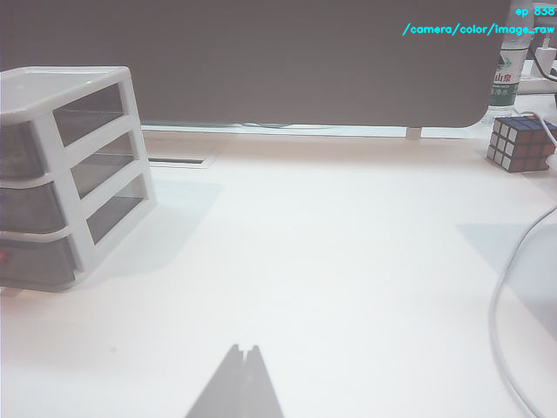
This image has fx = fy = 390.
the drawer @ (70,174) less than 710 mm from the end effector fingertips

yes

